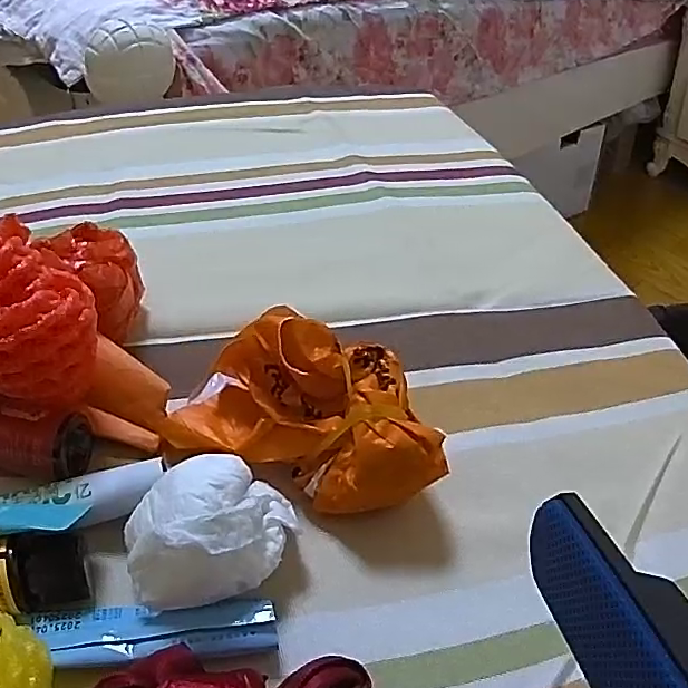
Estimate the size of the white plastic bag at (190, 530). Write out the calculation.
Physical size ~ 3.7 cm
Edges: (148, 493), (254, 587)
Size in the image = sqrt((254 - 148)**2 + (587 - 493)**2) = 142 px
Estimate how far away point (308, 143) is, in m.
0.406
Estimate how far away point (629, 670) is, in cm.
7.3
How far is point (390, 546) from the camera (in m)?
0.194
